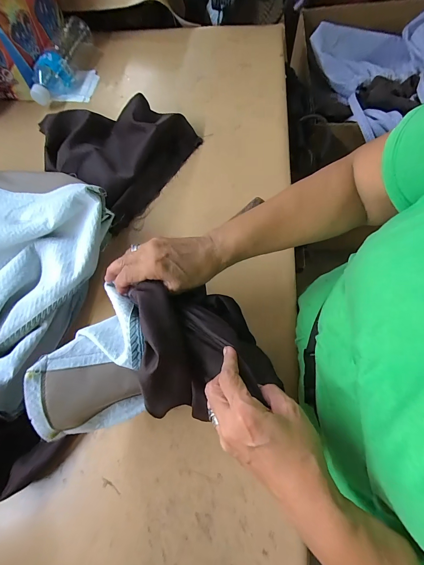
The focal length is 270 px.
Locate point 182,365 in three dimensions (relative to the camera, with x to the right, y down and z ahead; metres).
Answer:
(-0.027, 0.077, 0.252)

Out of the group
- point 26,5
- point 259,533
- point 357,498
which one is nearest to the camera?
point 357,498

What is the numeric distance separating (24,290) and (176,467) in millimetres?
294

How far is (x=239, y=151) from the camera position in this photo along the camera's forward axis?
0.501 meters

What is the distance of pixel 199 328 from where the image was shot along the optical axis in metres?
0.274

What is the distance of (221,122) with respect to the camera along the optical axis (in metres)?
0.510

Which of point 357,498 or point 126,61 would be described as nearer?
point 357,498

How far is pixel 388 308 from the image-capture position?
19.8cm

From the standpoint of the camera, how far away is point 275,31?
60.0 centimetres

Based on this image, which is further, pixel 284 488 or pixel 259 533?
pixel 259 533

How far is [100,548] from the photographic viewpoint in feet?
0.968

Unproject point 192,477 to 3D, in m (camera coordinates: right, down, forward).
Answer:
(-0.023, 0.229, 0.320)

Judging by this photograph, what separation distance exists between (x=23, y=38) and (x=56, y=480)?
0.702m

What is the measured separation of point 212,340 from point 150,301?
0.073m

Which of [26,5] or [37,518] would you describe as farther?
[26,5]

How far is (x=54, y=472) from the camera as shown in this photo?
328 millimetres

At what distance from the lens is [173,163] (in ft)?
1.584

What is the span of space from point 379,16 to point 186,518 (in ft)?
3.982

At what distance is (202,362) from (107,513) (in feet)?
0.704

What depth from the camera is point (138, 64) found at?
57.2 cm

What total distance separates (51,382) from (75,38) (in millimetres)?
700

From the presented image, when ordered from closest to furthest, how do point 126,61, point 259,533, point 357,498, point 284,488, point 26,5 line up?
point 284,488, point 357,498, point 259,533, point 26,5, point 126,61

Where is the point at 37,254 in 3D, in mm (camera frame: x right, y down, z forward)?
(-236, -37, 369)
